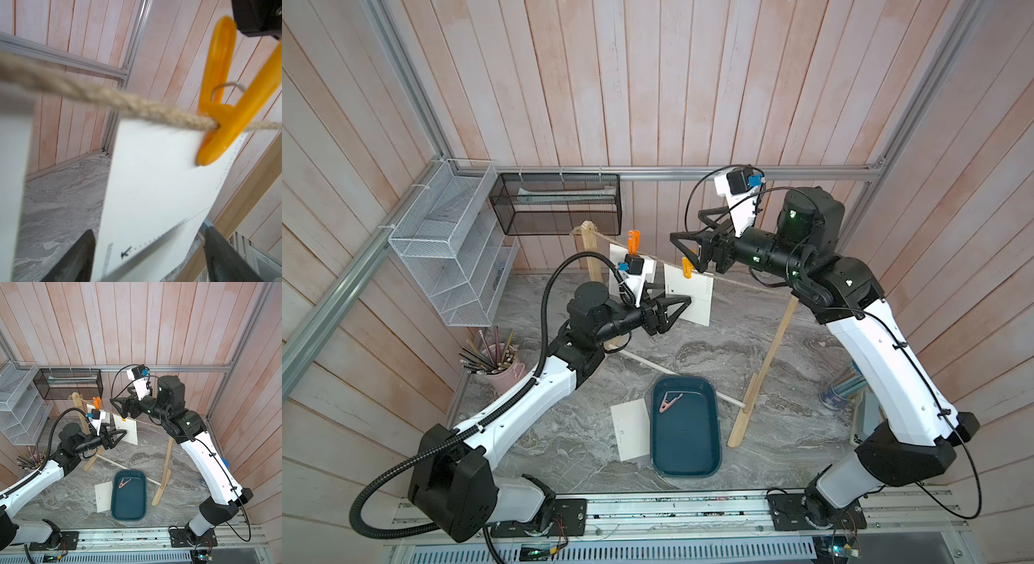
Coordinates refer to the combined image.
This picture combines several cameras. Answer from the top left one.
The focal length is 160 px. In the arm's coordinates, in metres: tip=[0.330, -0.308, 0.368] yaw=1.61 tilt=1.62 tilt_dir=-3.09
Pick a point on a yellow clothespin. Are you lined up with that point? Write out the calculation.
Yellow clothespin: at (233, 110)
Going straight down, the gripper lands at: (150, 233)
Gap right in the image ≈ 0.008 m
Gap up in the image ≈ -0.004 m
Image right, in the arm's axes = (cos(yaw), sin(yaw)) = (cos(1.61), sin(1.61)) = (-0.039, 0.999)
Image up, in the arm's axes = (-sin(yaw), cos(yaw)) = (-0.999, -0.039)
Move = gap right × image right + gap up × image up = 0.008 × (-0.039, 0.999) + (-0.004) × (-0.999, -0.039) = (0.004, 0.008) m
New position = tip + move = (0.330, -0.308) + (0.004, 0.008) = (0.334, -0.300) m
Length of the move = √(0.004² + 0.008²) = 0.009 m
Lined up (within 0.02 m)? 0.009 < 0.02, so yes
